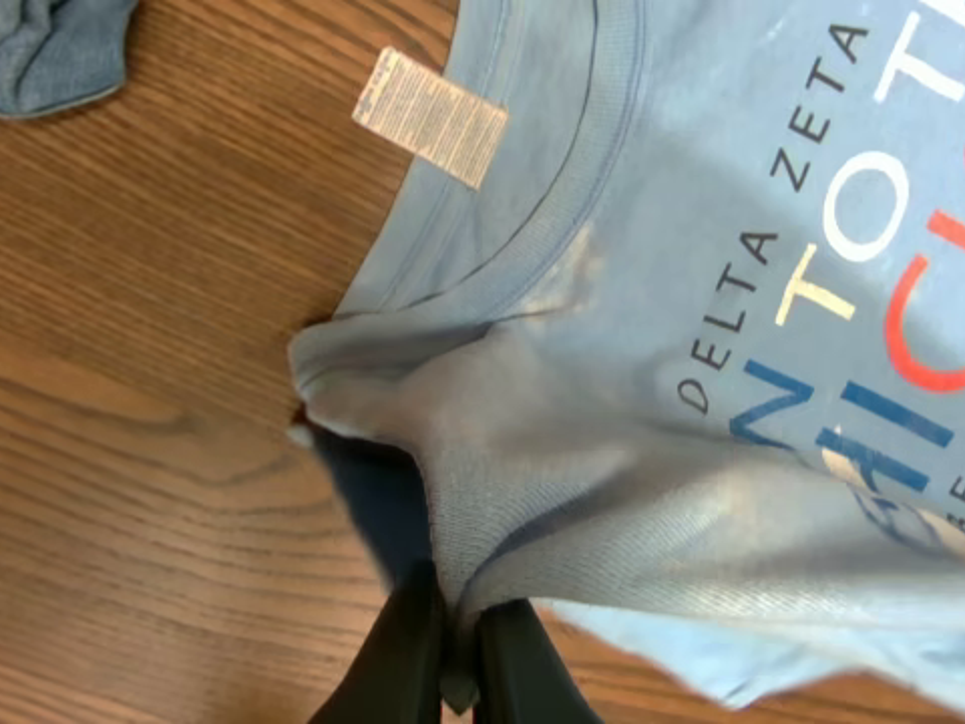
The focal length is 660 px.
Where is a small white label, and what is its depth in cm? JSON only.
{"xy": [417, 109], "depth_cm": 22.0}
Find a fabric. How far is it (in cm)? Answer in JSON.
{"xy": [716, 350], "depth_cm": 24.8}
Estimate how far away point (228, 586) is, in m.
0.248
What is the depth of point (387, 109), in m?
0.220
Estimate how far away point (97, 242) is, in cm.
21.9
